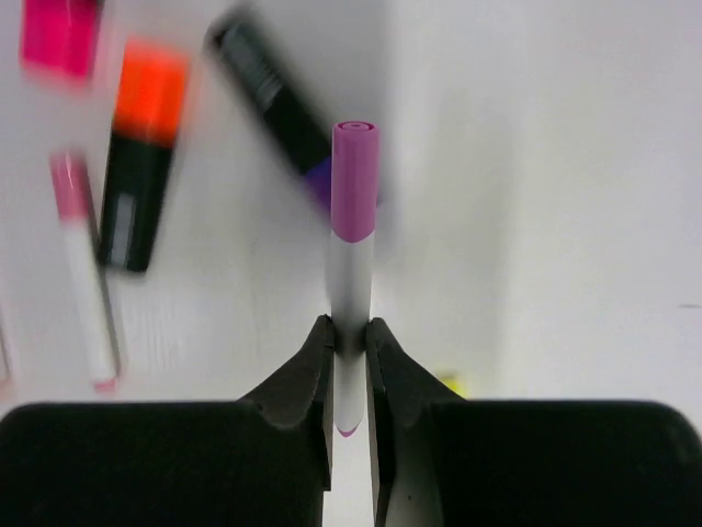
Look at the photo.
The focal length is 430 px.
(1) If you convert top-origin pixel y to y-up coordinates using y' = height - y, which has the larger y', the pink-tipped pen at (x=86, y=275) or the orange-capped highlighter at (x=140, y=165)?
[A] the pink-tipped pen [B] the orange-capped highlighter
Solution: B
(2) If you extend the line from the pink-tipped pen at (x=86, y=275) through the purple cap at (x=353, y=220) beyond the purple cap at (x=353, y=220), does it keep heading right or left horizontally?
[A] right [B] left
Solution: A
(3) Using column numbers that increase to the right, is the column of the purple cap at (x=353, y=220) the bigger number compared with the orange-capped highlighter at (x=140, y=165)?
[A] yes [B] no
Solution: A
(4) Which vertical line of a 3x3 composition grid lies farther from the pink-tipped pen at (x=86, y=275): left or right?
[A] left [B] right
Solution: B
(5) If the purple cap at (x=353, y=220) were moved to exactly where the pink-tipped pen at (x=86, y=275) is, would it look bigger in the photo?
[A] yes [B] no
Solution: B
